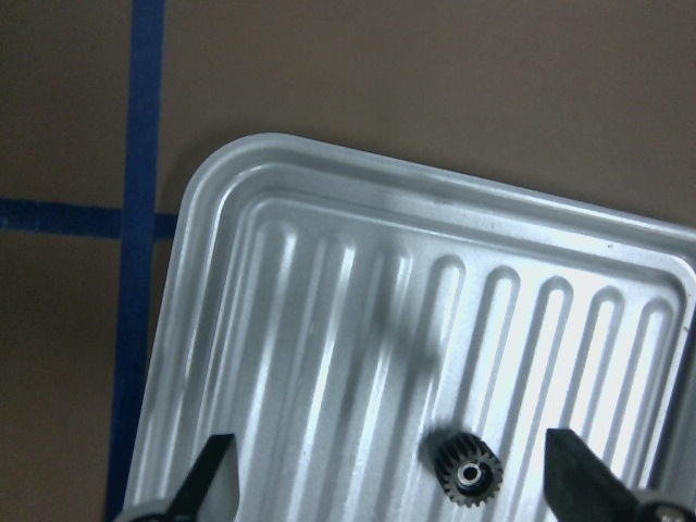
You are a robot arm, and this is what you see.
(1) How far does the camera sit from the bearing gear at [468, 468]? In mm, please. Answer in JSON.
Solution: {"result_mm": 177}
(2) Does the robot need to move its hand up or down, as its camera sees things, to point at the bearing gear at [468, 468]? Answer in JSON.
Solution: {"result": "down"}
(3) Should the end effector go left or right so it's aligned with the bearing gear at [468, 468]? Answer in JSON.
Solution: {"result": "right"}
